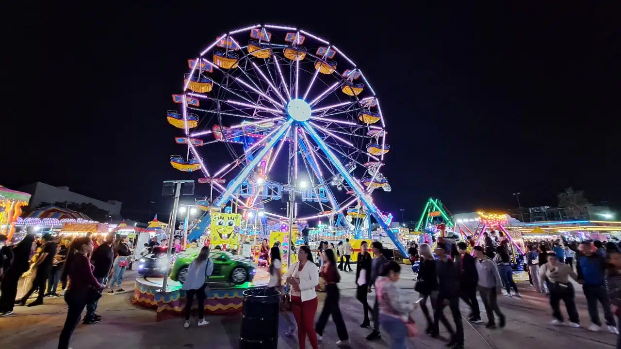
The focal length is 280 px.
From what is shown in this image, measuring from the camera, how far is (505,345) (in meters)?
4.79

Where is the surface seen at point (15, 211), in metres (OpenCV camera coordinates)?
(-14.80, 1.86, 14.23)

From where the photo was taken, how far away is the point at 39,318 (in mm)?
6289

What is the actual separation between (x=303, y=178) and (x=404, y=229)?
923 inches

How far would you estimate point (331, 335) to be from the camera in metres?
5.32

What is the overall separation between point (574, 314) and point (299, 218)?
2259 centimetres

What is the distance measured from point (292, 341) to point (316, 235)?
59.5 ft

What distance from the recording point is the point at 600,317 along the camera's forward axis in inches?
257

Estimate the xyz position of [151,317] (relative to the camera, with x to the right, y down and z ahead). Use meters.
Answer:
(-3.61, 3.24, 6.43)

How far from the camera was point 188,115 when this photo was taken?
16.5 metres

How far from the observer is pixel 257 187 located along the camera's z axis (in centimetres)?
2369

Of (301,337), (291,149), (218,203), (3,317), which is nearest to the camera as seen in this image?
(301,337)

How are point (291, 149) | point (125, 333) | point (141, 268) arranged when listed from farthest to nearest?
1. point (291, 149)
2. point (141, 268)
3. point (125, 333)

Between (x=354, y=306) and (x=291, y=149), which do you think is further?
(x=291, y=149)

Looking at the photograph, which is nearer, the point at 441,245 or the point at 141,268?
the point at 441,245

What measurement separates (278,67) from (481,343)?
57.6 ft

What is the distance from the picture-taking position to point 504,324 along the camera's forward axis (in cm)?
581

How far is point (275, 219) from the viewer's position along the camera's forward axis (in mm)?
36312

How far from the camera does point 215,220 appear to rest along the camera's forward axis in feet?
35.4

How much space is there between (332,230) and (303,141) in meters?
7.81

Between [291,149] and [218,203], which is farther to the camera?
[291,149]

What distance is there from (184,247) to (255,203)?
10.7 metres

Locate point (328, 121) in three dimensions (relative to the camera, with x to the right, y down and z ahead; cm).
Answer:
(124, -363, 1939)
